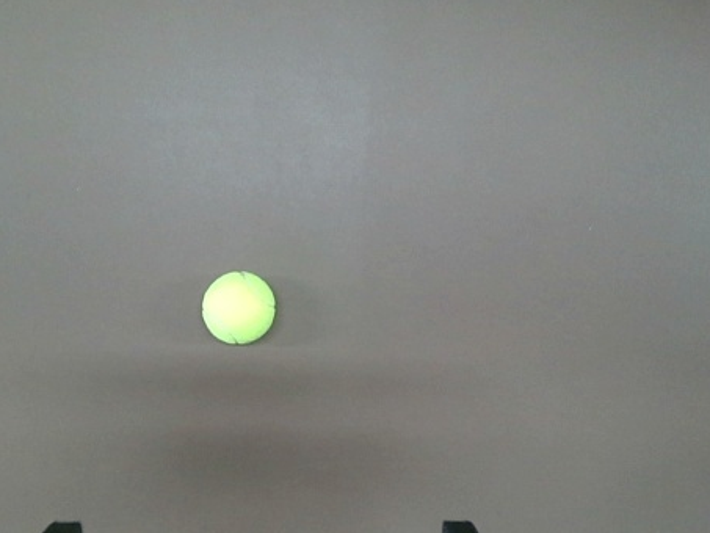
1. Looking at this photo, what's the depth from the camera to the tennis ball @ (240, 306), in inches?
21.1 inches
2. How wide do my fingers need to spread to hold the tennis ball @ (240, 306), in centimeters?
6.4 centimeters
